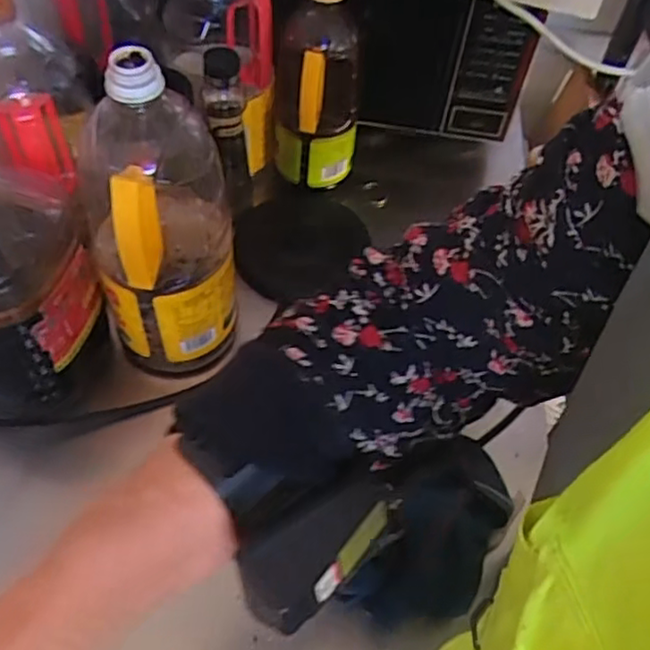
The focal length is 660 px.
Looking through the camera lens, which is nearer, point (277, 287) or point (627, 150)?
point (627, 150)

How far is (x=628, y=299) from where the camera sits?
0.227m

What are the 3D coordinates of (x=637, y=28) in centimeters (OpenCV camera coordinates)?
(48.3, -45.9, 101.5)

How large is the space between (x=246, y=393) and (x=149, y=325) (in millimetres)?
298

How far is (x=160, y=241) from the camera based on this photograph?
19.22 inches

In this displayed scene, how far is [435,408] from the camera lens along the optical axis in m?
0.319

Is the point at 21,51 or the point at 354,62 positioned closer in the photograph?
the point at 21,51

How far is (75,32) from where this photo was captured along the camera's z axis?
25.41 inches

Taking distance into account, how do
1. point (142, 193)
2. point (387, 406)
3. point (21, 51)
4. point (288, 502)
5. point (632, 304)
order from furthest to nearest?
1. point (21, 51)
2. point (142, 193)
3. point (387, 406)
4. point (288, 502)
5. point (632, 304)

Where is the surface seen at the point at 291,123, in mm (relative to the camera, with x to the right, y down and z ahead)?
(-37, -225, 731)

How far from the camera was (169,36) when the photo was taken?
64.9 cm

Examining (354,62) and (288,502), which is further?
(354,62)

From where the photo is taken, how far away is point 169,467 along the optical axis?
27.1cm

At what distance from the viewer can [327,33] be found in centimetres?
68.8

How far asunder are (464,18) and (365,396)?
0.534m

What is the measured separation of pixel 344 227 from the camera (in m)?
0.744

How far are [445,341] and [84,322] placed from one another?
35.9 cm

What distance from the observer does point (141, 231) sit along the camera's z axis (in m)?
0.473

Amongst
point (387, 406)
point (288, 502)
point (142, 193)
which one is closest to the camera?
point (288, 502)

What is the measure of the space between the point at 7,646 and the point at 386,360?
0.578 feet

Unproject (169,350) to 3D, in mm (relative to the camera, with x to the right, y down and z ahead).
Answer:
(-137, 23, 581)

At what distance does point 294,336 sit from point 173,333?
0.942 feet

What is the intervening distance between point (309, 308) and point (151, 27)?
0.474m
